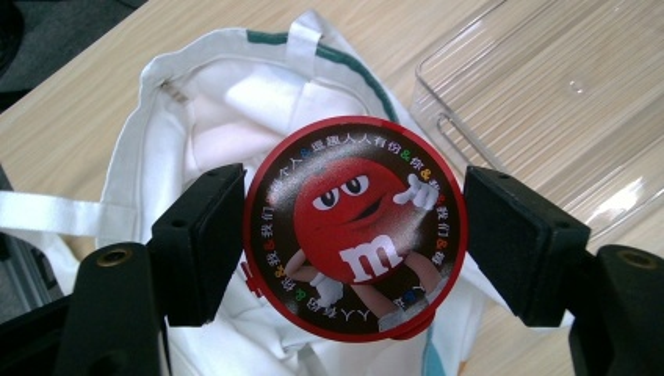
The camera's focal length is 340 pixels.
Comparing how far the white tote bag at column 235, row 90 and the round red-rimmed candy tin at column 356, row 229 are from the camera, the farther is the white tote bag.
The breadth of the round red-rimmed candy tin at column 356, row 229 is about 6 centimetres.
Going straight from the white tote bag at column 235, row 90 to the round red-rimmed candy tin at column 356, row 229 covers 23 centimetres.
